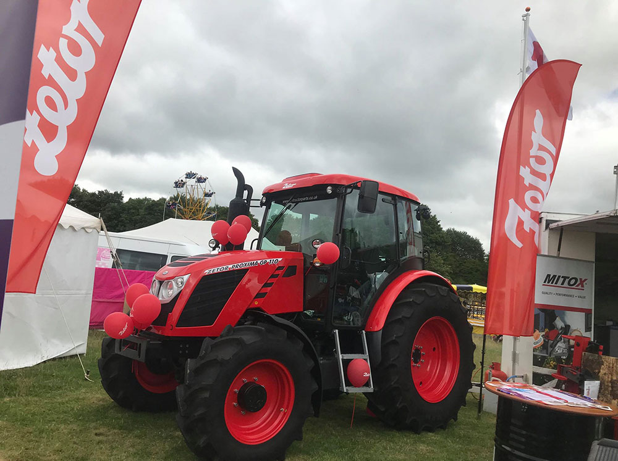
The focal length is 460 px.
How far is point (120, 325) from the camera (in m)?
3.62
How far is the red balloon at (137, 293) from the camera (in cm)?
393.4
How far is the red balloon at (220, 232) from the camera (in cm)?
460.9
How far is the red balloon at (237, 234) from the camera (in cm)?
435.5
